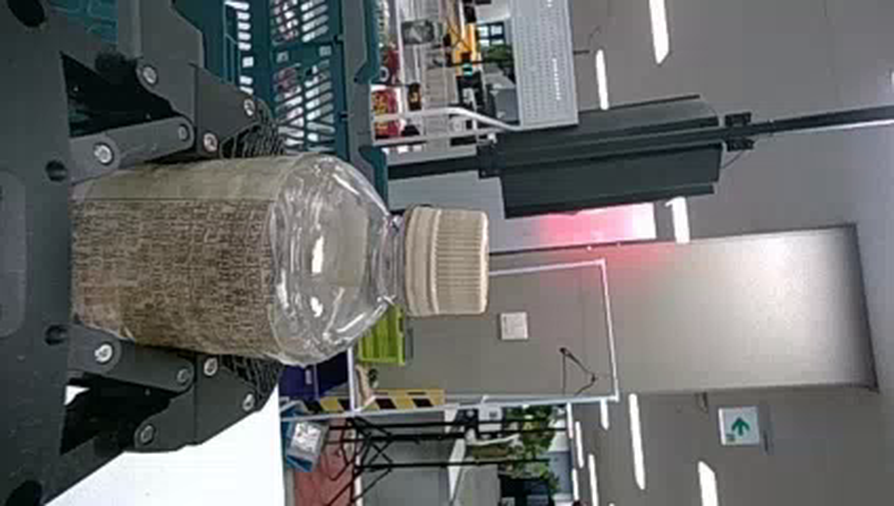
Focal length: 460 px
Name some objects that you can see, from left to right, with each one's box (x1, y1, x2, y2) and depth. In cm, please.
- teal plastic crate: [51, 0, 386, 192]; 55.7 cm
- white pegboard panel: [510, 0, 578, 129]; 154.7 cm
- ceiling light: [595, 51, 609, 110]; 607.0 cm
- ceiling light: [649, 0, 670, 63]; 411.8 cm
- green exit sign: [719, 407, 761, 447]; 289.0 cm

